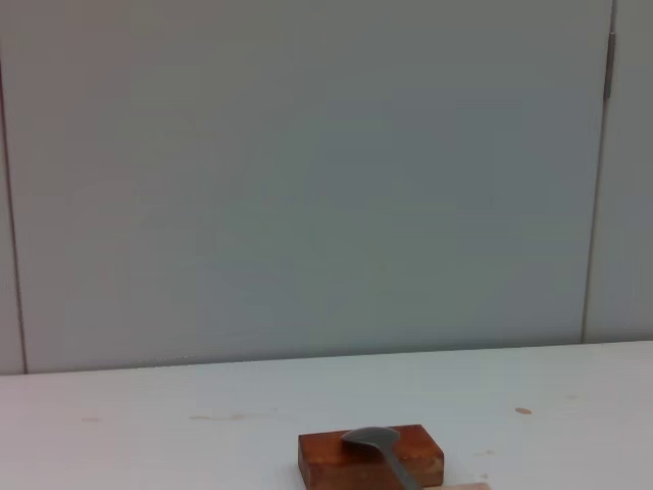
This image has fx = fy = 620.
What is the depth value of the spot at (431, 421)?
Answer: Around 34.8 cm.
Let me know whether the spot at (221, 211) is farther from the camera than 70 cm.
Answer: Nope.
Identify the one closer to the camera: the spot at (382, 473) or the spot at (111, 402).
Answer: The spot at (382, 473).
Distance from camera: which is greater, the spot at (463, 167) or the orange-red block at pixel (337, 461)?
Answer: The spot at (463, 167).
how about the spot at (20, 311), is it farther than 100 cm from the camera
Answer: Nope.
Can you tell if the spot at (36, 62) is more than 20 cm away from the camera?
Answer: Yep.
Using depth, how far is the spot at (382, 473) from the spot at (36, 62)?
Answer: Around 30.3 cm.
